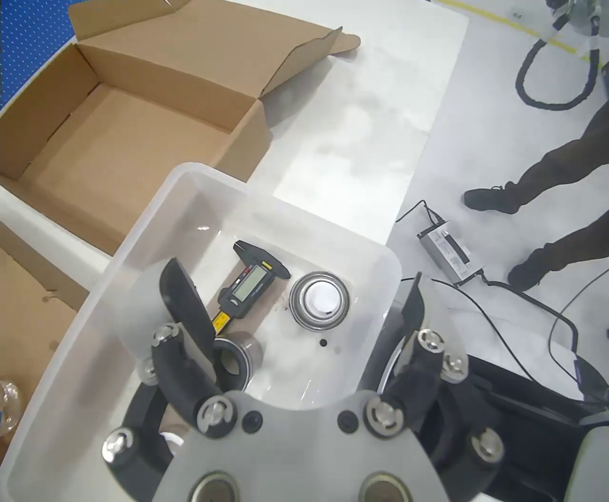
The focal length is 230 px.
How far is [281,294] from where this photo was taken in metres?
0.254

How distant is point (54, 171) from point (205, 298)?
295 mm

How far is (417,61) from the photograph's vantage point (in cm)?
35.3

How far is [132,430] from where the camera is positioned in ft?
0.212

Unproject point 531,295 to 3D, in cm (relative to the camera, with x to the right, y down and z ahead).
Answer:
(102.5, 15.2, 94.2)

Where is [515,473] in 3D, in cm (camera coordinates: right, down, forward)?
(54.2, 53.6, 48.6)

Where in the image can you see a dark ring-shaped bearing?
(239,356)

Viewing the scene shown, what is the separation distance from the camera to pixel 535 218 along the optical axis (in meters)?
1.047

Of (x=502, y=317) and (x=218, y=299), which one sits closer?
(x=218, y=299)

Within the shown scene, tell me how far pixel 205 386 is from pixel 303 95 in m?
0.386

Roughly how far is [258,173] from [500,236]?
1.233 m

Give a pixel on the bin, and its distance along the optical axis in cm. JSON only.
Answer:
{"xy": [157, 214], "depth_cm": 17.3}

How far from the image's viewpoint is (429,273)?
98.7 centimetres

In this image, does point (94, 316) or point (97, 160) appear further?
point (97, 160)

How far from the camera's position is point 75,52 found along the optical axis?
28.3 centimetres

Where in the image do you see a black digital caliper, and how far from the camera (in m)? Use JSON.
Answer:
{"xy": [250, 285], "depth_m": 0.239}

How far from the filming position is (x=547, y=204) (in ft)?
3.513

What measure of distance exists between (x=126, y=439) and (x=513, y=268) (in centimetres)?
137.1

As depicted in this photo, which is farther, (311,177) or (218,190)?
(311,177)

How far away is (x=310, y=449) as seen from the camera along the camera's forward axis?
0.054m
